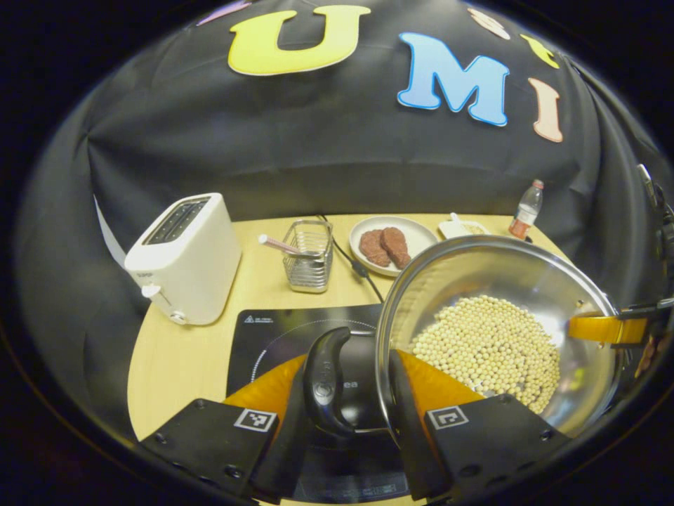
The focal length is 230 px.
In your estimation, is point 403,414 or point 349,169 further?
point 349,169

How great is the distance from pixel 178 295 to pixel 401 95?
26.51 inches

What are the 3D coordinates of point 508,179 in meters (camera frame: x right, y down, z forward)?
(0.602, -0.300, 0.582)

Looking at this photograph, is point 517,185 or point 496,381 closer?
point 496,381

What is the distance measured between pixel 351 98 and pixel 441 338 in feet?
1.881

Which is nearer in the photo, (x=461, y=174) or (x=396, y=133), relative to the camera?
(x=396, y=133)

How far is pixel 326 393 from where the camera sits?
0.094 metres

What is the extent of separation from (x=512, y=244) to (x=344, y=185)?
472mm

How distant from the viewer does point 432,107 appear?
0.440 meters

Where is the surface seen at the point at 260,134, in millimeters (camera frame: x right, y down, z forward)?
(-190, -329, 458)

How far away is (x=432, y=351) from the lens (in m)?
0.180

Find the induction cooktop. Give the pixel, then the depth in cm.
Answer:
[278, 334], 29.6 cm

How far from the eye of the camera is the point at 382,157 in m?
0.538

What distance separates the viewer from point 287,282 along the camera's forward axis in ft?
1.472

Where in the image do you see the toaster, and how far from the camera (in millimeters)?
(187, 256), 273 millimeters

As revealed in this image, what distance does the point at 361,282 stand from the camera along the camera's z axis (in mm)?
451

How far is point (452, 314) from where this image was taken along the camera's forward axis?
211 mm

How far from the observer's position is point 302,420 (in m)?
0.073

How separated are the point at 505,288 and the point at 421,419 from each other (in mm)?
233
